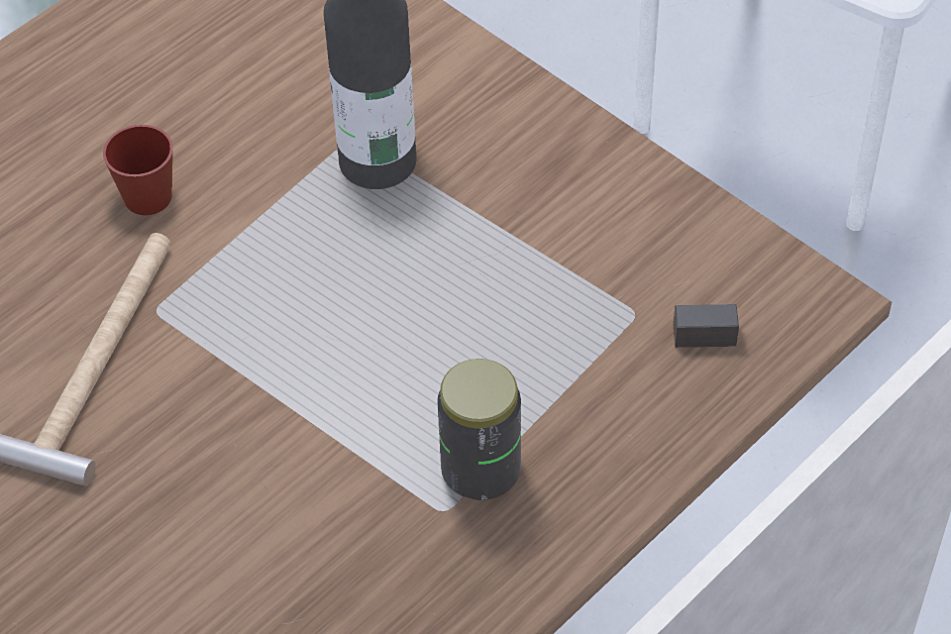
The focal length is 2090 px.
- the block near (705,325) distance to camera: 2.17 m
- lens-to-hammer near (85,379) distance: 2.15 m
- range the cup near (141,167) to the hammer near (85,379): 0.29 m
- the cup near (141,167) camera range: 2.33 m
- the jar near (479,429) depth estimate: 1.99 m
- the surface at (473,485) depth: 2.06 m
